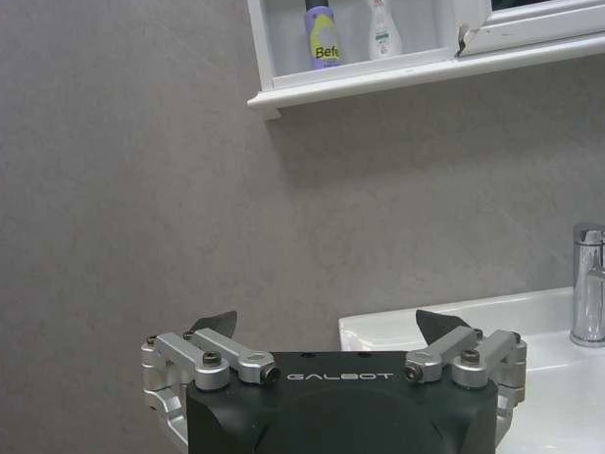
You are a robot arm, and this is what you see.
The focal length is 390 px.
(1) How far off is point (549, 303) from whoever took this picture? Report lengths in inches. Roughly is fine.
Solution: 25 in
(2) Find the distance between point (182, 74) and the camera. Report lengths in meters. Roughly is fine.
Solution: 0.65 m
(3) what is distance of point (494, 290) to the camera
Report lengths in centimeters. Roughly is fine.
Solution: 67 cm
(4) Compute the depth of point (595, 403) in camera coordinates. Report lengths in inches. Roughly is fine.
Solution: 21 in
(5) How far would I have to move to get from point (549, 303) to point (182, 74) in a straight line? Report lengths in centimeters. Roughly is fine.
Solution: 72 cm
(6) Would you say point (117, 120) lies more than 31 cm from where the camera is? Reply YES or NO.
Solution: YES
